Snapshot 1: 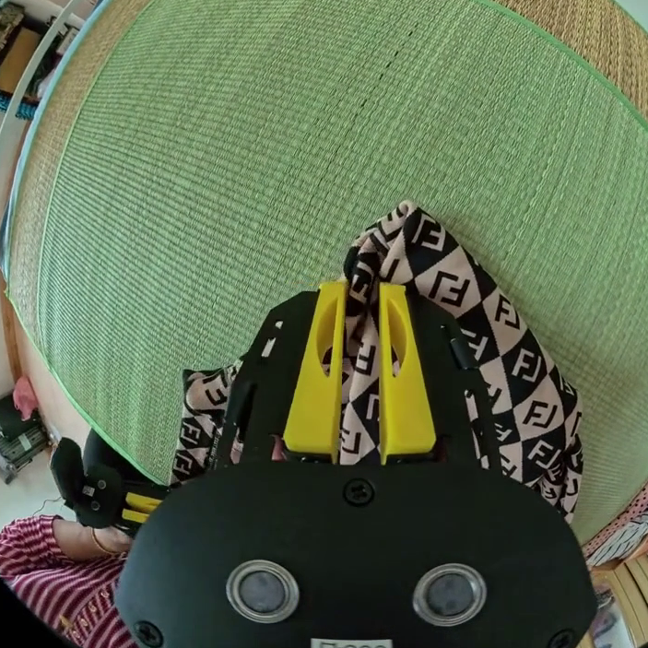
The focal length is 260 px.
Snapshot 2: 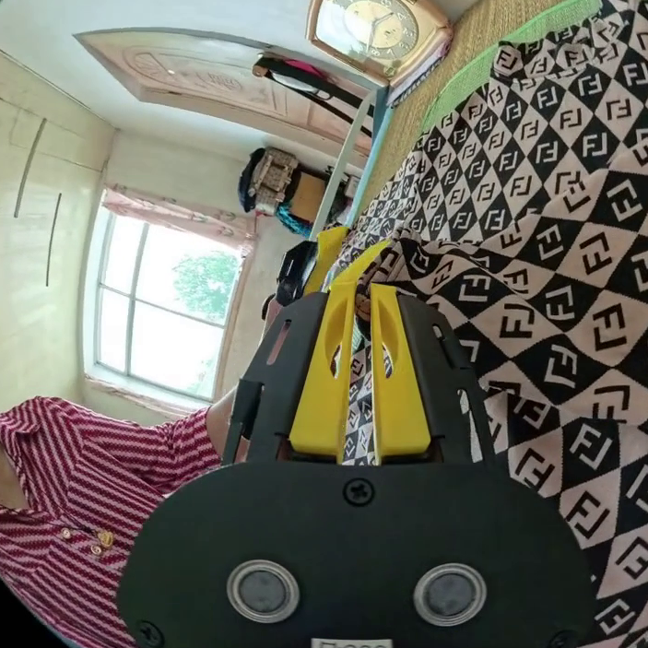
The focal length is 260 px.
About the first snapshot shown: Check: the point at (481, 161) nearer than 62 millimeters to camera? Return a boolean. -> False
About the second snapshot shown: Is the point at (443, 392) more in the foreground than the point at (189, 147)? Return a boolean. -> True
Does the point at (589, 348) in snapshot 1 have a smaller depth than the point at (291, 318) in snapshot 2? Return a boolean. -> False
